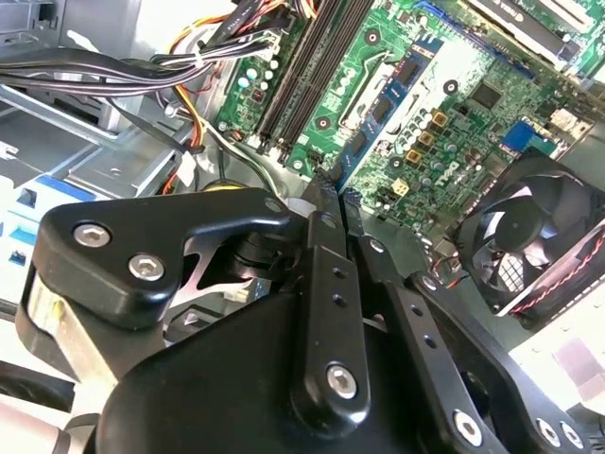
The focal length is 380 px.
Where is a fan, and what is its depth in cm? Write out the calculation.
Position in the image: (541, 210)
Endpoints: (477, 285), (572, 174)
Span in the image = sqrt((572 - 477)**2 + (285 - 174)**2) = 146 px
Physical span ~ 9.3 cm
Distance from the camera = focal length * physical span / span in the image = 380 * 9.3 / 146 = 24.2 cm
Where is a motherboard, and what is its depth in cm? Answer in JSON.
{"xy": [436, 127], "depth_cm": 31.3}
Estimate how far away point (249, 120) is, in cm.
31.5
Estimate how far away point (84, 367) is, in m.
0.070
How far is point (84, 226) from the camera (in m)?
0.076
